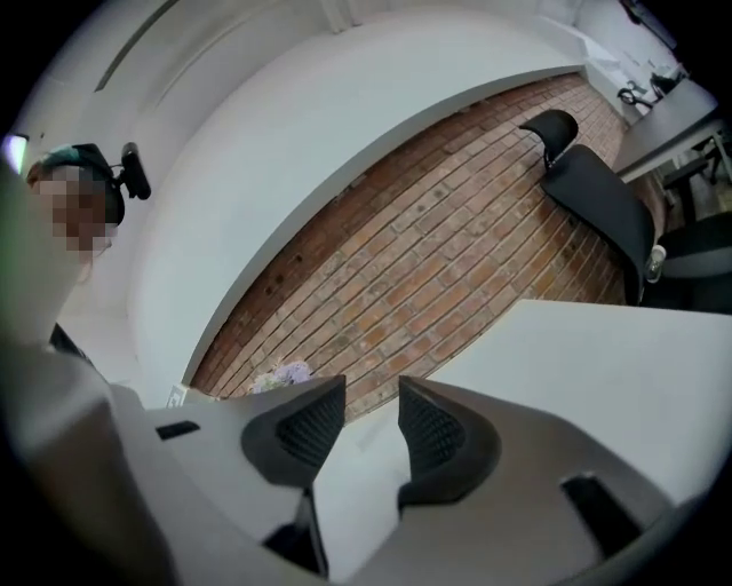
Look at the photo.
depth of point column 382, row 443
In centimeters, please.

Its depth is about 37.5 centimeters.

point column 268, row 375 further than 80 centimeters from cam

no

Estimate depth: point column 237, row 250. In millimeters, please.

I'd estimate 549 millimeters.

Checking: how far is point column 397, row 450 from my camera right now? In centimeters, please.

It's 32.4 centimeters away.

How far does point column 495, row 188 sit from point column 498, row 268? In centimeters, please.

About 30.2 centimeters.

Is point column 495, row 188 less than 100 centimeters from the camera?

yes

